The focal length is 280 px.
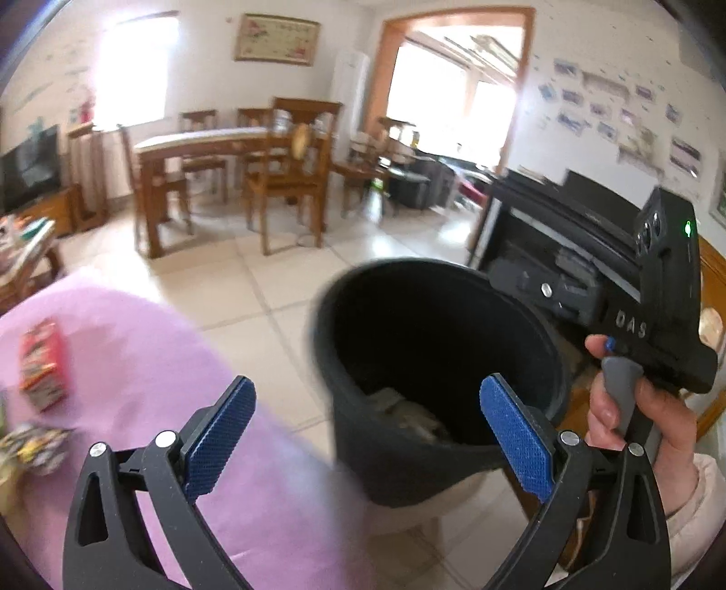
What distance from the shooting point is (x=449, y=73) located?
306.7 centimetres

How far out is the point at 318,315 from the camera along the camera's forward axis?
255mm

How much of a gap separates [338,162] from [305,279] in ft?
4.921

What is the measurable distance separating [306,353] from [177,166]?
7.662 feet

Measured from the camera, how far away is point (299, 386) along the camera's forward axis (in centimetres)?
101.0

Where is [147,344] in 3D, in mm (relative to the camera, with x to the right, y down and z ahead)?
(-175, 32, 176)

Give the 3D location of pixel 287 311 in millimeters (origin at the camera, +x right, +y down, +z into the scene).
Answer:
(-370, 33, 1338)

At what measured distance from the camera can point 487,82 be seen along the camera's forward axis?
10.283ft

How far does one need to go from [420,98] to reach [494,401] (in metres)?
4.331

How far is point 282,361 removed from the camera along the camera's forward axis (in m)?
1.093

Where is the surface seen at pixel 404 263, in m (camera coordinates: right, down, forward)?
(0.052, -0.051, 0.343)

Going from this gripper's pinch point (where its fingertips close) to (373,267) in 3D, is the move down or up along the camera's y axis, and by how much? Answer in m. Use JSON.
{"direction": "up", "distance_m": 0.078}

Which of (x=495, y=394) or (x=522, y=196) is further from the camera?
(x=522, y=196)

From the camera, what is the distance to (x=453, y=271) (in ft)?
1.177

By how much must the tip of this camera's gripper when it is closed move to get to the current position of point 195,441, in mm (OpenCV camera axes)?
(-48, 5, -68)

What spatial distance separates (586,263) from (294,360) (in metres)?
1.571

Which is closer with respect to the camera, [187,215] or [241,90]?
[187,215]

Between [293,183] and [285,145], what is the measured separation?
27.5 cm

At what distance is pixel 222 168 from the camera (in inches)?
87.72

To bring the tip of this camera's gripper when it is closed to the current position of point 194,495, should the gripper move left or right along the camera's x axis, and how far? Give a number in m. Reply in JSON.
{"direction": "left", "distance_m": 0.046}

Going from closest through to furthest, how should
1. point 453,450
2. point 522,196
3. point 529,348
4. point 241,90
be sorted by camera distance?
point 453,450
point 529,348
point 522,196
point 241,90

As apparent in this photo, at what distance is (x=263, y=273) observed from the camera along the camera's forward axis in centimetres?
155.7

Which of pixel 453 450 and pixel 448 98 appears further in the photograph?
pixel 448 98

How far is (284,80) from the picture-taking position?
2.379 meters

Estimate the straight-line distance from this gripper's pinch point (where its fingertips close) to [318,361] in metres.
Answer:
0.093

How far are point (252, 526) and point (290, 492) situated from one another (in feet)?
0.099

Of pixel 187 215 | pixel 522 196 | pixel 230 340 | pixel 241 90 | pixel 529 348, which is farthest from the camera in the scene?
pixel 241 90
